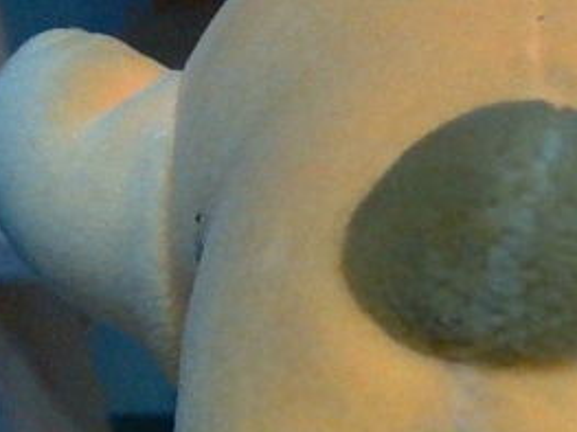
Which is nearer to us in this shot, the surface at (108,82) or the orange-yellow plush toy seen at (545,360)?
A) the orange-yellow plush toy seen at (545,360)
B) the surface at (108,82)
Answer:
A) the orange-yellow plush toy seen at (545,360)
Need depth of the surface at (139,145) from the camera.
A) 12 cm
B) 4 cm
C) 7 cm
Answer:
A) 12 cm
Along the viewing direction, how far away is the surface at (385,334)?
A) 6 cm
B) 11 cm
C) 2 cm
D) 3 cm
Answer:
A) 6 cm
